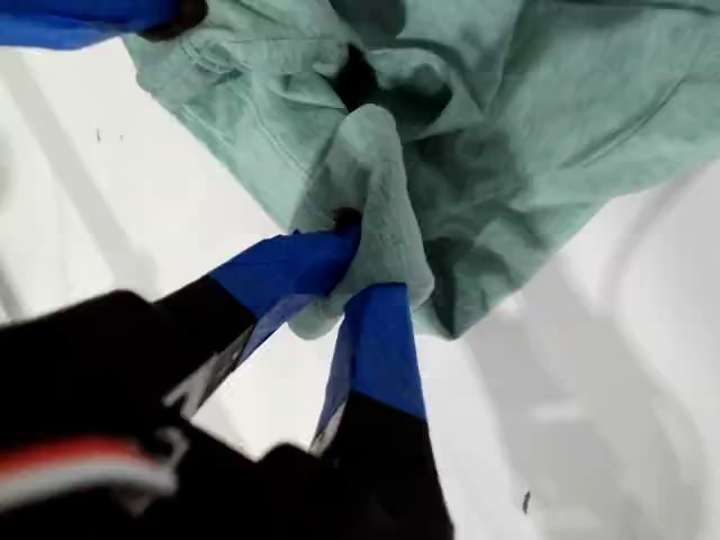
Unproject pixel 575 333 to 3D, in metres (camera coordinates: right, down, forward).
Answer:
(0.081, 0.024, 0.206)

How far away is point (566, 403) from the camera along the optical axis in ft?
0.713

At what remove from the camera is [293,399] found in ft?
0.972

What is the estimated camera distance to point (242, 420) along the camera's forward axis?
323mm

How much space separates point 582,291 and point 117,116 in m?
0.246

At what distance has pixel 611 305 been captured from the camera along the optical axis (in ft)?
0.645

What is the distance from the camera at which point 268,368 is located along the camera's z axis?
298mm

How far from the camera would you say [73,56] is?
0.299 metres

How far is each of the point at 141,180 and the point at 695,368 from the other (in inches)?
10.69

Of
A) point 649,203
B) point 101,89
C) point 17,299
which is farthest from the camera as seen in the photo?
point 17,299

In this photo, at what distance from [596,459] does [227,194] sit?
20.1 centimetres

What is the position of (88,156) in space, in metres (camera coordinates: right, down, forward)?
(-0.154, -0.065, 0.320)

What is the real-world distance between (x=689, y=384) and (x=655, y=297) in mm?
33

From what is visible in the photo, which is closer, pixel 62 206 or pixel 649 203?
pixel 649 203

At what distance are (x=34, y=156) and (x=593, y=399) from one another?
34.2 centimetres

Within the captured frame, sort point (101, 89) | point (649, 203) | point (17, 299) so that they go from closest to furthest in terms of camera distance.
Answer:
point (649, 203) < point (101, 89) < point (17, 299)

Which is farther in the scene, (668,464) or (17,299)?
(17,299)

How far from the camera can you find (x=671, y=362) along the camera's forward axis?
0.633 ft

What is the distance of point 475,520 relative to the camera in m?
0.259

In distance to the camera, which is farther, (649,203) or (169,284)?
(169,284)

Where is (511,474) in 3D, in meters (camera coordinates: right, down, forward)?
(0.067, 0.088, 0.241)

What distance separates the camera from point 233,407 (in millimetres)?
324
